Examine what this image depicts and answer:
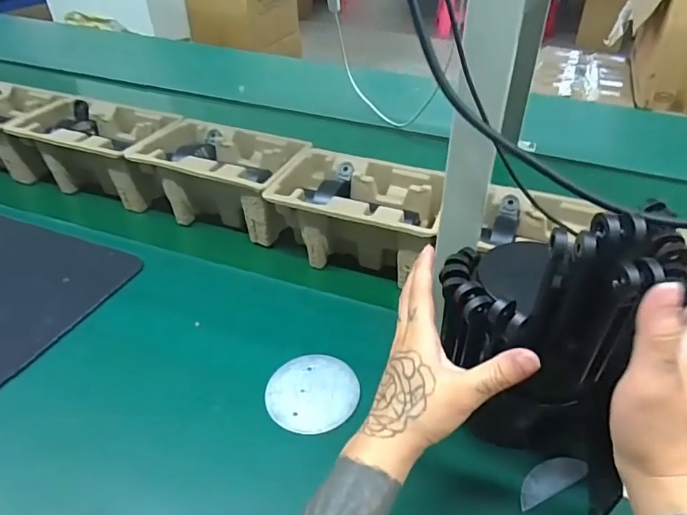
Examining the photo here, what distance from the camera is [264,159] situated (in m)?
0.719

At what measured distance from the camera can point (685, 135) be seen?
112.8 centimetres

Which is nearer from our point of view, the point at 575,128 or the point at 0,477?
the point at 0,477

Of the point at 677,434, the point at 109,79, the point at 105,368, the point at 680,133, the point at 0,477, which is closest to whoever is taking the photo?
the point at 677,434

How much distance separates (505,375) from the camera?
0.319 metres

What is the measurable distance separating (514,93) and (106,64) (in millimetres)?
1209

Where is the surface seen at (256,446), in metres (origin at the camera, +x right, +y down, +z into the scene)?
(-0.084, 0.185, 0.486)

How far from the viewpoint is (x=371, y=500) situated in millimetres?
313

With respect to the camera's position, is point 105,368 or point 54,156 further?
point 54,156

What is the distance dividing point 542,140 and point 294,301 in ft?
2.777

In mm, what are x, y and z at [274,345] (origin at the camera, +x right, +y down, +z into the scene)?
(-79, 102, 573)

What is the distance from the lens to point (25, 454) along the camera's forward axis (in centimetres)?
47.0

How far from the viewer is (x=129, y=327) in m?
0.581

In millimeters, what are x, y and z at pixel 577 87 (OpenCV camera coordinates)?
(837, -609, 1701)

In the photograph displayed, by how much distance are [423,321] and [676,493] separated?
0.182m

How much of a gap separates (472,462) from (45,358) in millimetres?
449

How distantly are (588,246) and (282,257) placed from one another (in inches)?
19.01

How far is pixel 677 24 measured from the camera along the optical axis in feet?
4.506

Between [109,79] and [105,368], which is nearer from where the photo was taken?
[105,368]

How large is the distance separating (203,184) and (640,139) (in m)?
1.030

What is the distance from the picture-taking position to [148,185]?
2.499ft

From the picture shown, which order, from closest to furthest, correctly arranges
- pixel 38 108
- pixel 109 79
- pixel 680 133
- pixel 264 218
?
pixel 264 218 < pixel 38 108 < pixel 680 133 < pixel 109 79

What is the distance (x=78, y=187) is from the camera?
0.831 metres
